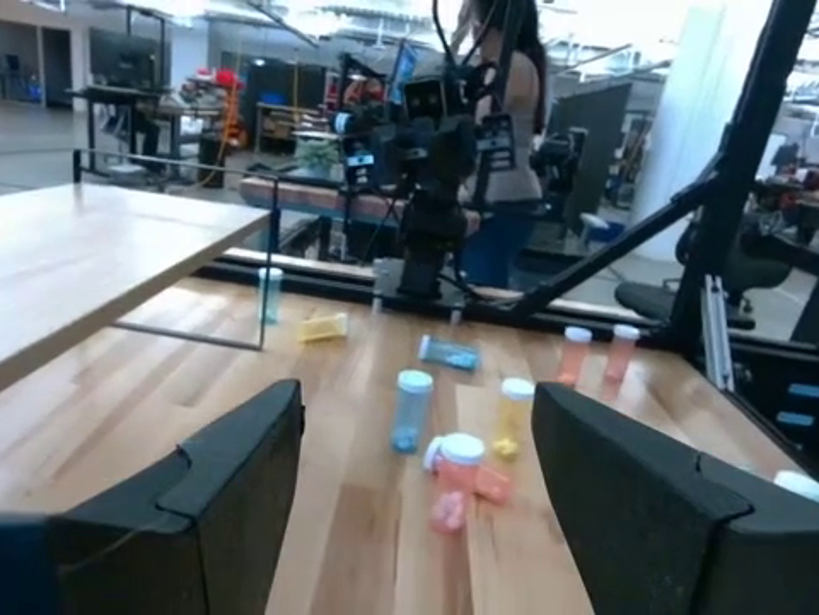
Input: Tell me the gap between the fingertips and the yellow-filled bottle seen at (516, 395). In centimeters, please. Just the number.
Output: 33.7
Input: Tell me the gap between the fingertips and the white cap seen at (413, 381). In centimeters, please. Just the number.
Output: 31.4
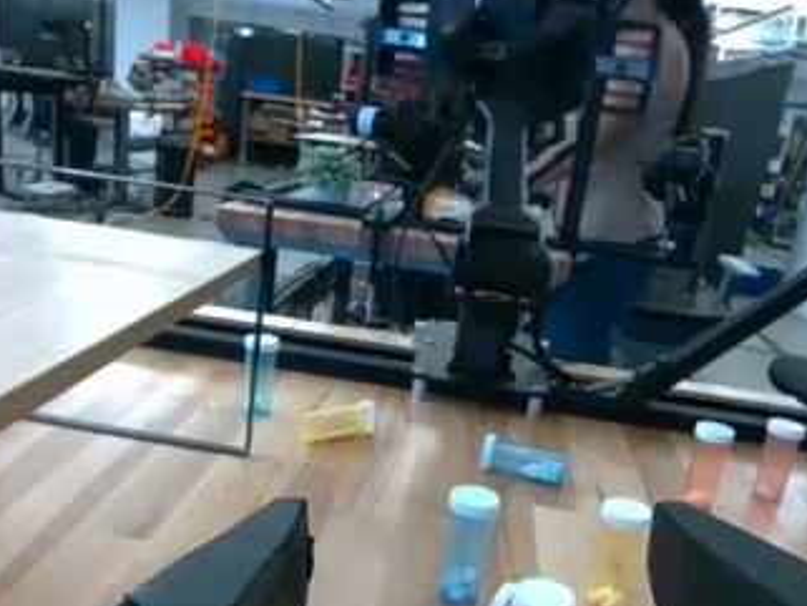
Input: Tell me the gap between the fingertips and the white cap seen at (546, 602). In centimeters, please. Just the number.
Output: 24.6
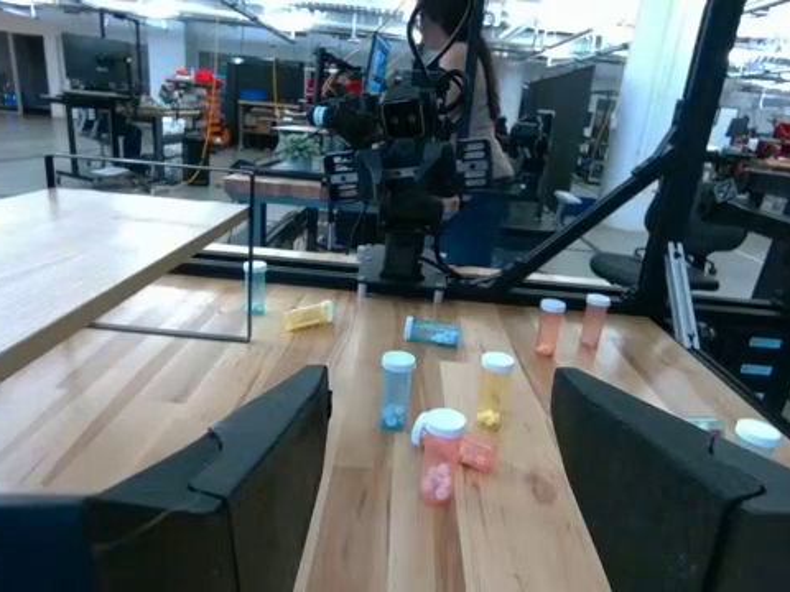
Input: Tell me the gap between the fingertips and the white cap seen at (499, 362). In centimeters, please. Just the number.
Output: 33.5
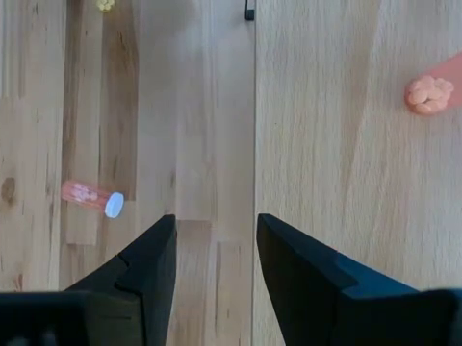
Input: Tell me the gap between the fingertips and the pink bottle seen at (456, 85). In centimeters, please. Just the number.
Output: 12.8
